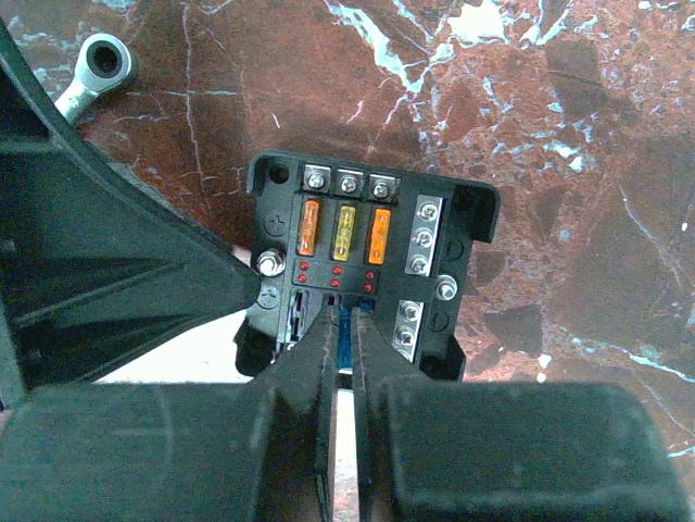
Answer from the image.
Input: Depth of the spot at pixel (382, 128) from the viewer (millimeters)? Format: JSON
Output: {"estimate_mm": 173}
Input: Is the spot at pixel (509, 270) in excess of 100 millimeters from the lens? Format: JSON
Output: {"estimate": true}
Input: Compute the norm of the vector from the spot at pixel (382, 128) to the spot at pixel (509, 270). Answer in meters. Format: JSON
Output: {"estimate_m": 0.082}
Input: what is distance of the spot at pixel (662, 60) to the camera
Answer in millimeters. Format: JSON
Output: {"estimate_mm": 169}
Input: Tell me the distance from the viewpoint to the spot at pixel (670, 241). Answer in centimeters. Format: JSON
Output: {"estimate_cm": 18.5}
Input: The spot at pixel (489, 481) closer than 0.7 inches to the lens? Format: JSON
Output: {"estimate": false}
